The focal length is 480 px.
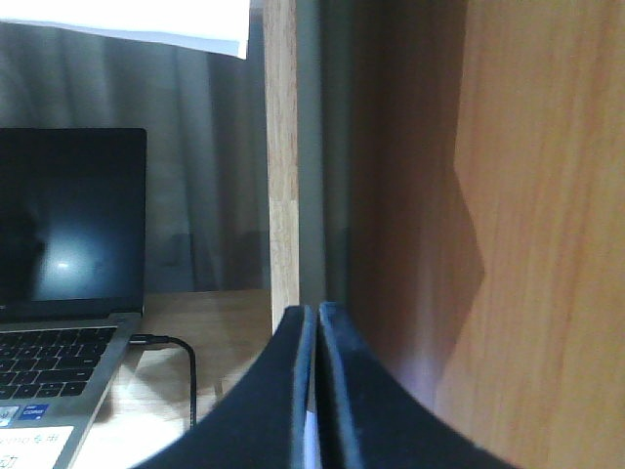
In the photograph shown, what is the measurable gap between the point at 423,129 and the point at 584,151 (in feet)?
0.622

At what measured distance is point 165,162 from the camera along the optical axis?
64.0 cm

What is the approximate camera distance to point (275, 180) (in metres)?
0.288

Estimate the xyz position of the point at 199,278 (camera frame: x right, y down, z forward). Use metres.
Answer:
(-0.164, 0.087, 0.697)

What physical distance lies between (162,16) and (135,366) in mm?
364

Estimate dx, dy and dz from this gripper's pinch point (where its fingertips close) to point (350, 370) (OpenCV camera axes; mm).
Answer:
(6, -3, -35)

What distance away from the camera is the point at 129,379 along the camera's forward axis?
0.447 m

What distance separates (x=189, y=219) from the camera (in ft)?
2.211

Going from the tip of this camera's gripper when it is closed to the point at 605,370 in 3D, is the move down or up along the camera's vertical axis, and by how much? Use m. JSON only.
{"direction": "down", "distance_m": 0.043}

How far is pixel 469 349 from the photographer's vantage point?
360 mm

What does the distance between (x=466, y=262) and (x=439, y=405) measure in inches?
5.86

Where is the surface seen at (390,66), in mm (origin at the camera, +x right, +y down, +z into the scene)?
(82, -162, 514)

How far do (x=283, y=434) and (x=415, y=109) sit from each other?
1.316 ft

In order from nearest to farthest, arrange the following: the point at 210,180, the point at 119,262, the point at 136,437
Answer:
1. the point at 136,437
2. the point at 119,262
3. the point at 210,180

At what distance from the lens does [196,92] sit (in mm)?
637

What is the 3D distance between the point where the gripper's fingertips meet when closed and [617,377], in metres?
0.183

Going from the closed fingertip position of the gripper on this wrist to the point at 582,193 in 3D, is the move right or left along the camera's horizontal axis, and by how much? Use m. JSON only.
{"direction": "right", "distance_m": 0.133}

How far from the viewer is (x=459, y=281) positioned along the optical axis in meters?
0.366

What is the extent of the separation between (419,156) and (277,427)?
1.248 feet

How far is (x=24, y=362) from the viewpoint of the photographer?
448 mm

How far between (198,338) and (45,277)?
0.602 ft

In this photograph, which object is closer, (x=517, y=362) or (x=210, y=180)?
(x=517, y=362)

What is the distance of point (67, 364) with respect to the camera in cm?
44.5

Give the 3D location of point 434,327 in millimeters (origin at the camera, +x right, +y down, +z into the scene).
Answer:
(105, 95, 420)

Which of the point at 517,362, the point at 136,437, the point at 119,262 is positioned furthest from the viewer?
the point at 119,262

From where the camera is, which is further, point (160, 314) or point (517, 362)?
point (160, 314)

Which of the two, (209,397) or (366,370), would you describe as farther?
(209,397)
